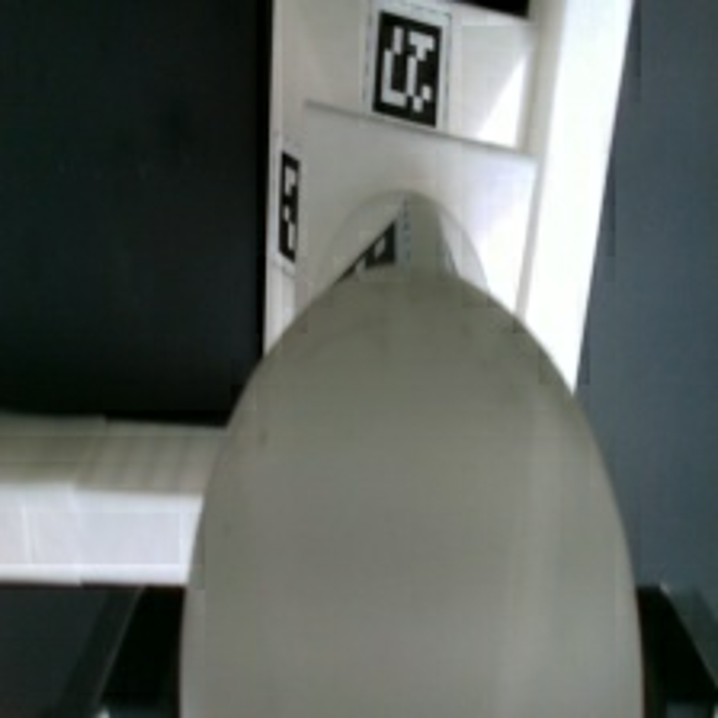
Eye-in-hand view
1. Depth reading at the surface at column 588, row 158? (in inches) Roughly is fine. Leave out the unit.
6
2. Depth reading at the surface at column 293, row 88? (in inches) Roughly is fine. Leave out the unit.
6
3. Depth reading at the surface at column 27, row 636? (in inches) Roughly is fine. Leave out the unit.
8
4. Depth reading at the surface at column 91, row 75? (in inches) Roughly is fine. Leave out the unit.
7
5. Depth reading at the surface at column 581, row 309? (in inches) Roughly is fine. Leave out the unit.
7
